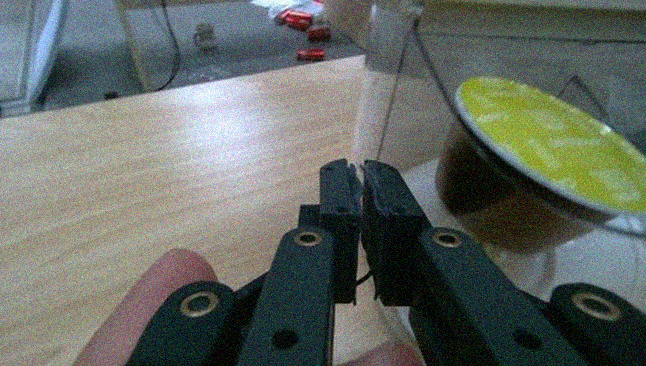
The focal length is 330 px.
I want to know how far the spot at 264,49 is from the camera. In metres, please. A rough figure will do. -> 1.8 m
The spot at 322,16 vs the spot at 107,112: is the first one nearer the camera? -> no
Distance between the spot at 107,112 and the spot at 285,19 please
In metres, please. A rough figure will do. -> 2.1 m
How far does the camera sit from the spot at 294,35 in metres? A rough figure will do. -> 1.9 m
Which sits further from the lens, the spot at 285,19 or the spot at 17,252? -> the spot at 285,19
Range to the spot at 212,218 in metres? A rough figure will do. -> 0.2 m
